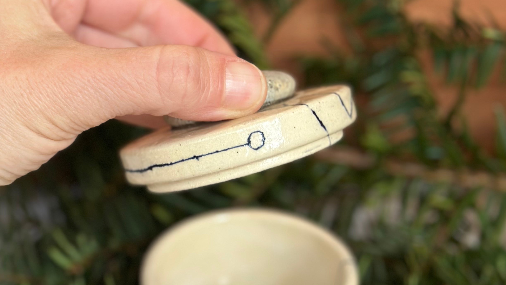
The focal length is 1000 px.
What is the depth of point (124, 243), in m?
0.398
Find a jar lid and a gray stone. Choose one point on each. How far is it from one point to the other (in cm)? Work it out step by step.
Jar lid: at (239, 141), depth: about 27.8 cm
Gray stone: at (274, 94), depth: about 30.6 cm
Gap in the image plane: about 1.9 cm
Depth gap = 30.6 - 27.8 = 2.8 cm
Total distance = sqrt(gap in the image plane^2 + depth gap^2) = sqrt(1.9^2 + 2.8^2) = 3.4 cm
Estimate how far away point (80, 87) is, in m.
0.284
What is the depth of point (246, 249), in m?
0.390
